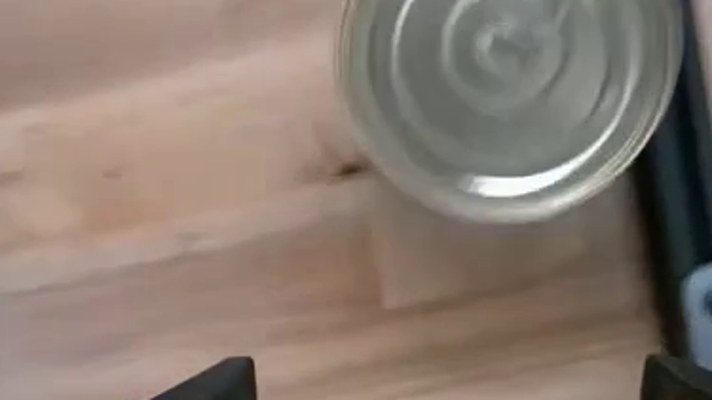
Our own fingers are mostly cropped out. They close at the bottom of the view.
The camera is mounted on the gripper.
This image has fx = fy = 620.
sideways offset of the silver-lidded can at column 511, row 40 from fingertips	right: 2 centimetres
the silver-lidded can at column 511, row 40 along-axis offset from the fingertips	7 centimetres
